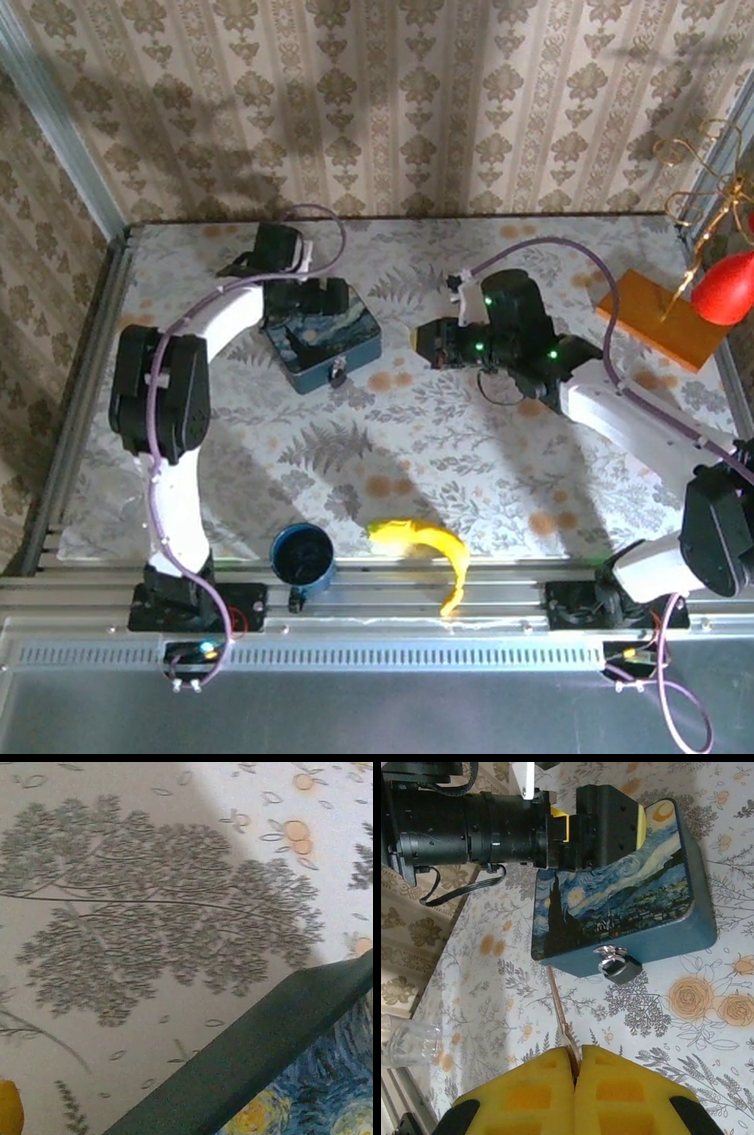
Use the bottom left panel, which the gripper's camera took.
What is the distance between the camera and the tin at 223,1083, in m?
0.099 m
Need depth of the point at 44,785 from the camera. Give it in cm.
16.5 cm
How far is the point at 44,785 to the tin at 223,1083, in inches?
5.3 in
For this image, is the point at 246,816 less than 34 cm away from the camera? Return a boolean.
true
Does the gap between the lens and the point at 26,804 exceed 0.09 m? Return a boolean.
true
